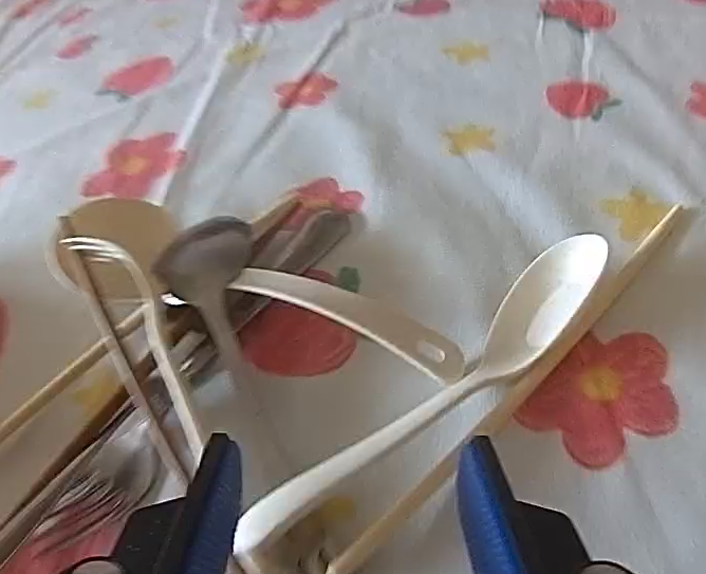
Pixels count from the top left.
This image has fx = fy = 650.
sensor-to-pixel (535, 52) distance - 33 centimetres
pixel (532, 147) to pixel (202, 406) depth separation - 6 centimetres
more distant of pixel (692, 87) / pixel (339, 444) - pixel (692, 87)
